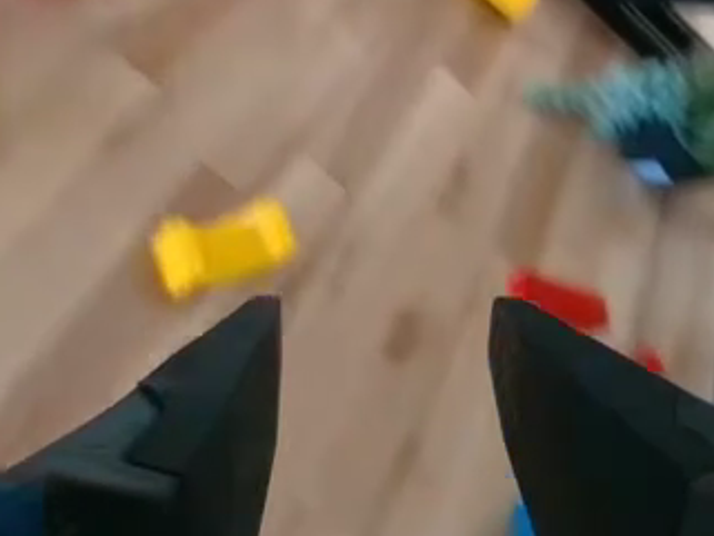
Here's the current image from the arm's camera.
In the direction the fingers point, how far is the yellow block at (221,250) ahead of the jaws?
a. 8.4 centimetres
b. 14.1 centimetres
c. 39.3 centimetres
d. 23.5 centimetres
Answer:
d
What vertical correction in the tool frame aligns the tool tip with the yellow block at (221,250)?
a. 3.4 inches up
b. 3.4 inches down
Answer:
b
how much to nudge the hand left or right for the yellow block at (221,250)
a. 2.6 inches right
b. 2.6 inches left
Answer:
b
